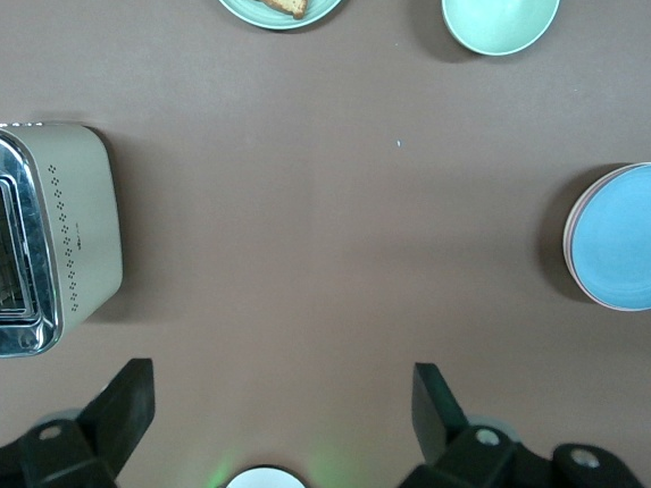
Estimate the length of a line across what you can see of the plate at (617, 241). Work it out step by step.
Actual size ~ 19.0 cm
Opposite edges: (617, 170), (617, 309)
Apparent size = 309 - 170 = 139 px
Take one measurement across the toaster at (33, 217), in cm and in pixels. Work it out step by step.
Actual size ~ 25.7 cm
Opposite edges: (33, 123), (33, 354)
Apparent size = 354 - 123 = 231 px
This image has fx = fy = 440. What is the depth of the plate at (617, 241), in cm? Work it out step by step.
Depth = focal length * actual size / apparent size = 440 * 19.0 / 139 = 60.1 cm
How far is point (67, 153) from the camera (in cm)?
49.7
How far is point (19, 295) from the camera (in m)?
0.49
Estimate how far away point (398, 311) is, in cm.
64.1
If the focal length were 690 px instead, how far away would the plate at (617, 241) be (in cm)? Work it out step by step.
Depth = focal length * actual size / apparent size = 690 * 19.0 / 139 = 94.3 cm
